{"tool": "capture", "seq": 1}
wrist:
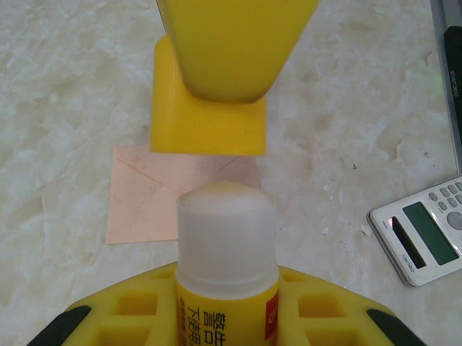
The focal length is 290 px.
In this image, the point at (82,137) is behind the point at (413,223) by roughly 5.8 cm.
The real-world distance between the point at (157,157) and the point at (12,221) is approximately 16.4 cm.
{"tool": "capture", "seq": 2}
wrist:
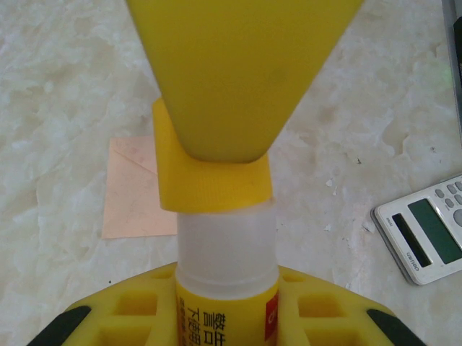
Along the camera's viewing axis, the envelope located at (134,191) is 29.4 cm out.
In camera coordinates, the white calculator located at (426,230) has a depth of 26.3 cm.
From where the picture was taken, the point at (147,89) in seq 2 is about 34.2 cm away.
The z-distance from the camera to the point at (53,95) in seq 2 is 33.9 cm.
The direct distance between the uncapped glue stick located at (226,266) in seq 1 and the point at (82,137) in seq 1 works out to 32.9 cm.
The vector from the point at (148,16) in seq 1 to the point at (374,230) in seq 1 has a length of 41.3 cm.
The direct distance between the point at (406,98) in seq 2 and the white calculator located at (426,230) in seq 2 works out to 16.5 cm.
